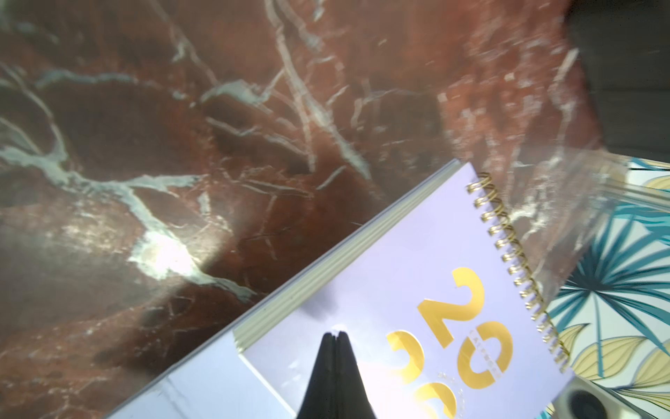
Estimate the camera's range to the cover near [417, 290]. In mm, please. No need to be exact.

107 millimetres

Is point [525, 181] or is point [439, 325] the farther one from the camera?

point [525, 181]

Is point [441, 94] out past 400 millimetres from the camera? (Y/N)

N

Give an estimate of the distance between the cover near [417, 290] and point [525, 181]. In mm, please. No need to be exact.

274 millimetres

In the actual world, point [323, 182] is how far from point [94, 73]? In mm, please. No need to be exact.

103 millimetres

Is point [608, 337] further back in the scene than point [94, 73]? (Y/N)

Y

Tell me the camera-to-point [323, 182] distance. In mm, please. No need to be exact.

143 millimetres

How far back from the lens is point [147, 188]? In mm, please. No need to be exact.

100 millimetres

